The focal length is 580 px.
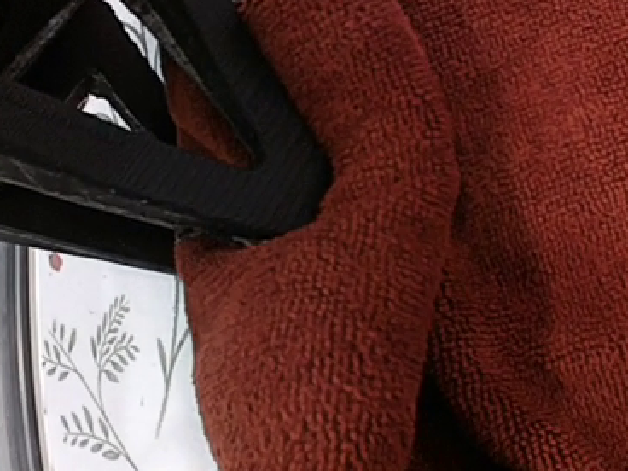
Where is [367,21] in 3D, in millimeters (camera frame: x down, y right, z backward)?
(-35, 8, -91)

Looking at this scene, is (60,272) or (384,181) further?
(60,272)

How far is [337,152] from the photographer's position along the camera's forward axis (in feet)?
0.316

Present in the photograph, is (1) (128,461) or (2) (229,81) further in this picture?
(1) (128,461)

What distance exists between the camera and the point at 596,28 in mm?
93

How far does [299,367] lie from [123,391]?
9.8cm

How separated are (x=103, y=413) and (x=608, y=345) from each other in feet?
0.455

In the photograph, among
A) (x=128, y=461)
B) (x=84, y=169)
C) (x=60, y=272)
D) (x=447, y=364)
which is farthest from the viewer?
(x=60, y=272)

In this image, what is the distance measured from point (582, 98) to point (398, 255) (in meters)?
0.046

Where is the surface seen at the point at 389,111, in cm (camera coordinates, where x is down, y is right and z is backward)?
(-2.0, 1.2, -9.2)

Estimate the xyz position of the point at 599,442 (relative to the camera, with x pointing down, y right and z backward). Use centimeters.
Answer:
(3.6, 4.8, -8.7)

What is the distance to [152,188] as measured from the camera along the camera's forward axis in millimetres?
83

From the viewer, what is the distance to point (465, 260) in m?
0.104

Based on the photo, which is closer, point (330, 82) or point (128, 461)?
point (330, 82)

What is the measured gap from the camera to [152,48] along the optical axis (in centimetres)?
16.7

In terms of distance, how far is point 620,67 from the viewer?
0.091 metres

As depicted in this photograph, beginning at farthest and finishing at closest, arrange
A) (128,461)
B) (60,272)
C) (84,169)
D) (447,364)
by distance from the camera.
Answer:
(60,272) > (128,461) > (447,364) > (84,169)

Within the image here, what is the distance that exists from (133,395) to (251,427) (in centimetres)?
8.8

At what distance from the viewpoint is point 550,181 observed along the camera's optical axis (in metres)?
0.097

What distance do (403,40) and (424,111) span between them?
0.013 metres

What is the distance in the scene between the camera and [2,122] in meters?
0.069

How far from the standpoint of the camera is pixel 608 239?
0.091m
